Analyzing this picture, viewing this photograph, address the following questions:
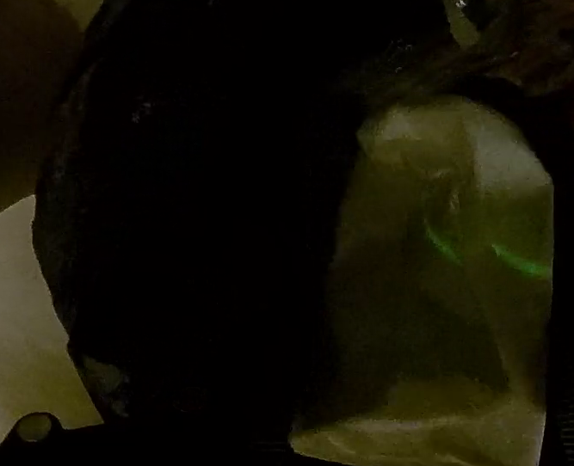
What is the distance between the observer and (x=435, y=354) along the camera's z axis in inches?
3.44

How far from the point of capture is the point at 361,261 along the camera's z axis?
0.341ft

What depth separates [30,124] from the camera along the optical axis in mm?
174

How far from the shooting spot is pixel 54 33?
17.3 centimetres

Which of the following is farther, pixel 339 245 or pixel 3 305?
pixel 3 305

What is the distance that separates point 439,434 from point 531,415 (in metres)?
0.017

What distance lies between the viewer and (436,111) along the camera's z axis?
105 millimetres

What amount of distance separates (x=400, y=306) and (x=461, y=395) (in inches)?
0.80

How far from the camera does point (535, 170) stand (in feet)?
0.335

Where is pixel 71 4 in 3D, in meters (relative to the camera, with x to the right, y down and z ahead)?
(-0.084, -0.079, 0.173)

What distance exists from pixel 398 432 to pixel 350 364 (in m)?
0.015

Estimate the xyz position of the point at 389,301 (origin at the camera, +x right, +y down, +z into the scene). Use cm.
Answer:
(1.9, 1.3, 9.7)

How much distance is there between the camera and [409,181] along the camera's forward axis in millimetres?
109

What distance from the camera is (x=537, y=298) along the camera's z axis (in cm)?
9.4

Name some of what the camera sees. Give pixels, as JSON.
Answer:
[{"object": "black trash bag", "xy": [219, 124]}, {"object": "clear plastic wrapper", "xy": [425, 382]}]

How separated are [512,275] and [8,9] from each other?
0.187 meters

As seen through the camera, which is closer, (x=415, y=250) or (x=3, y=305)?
(x=415, y=250)

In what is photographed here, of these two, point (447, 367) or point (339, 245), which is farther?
point (339, 245)
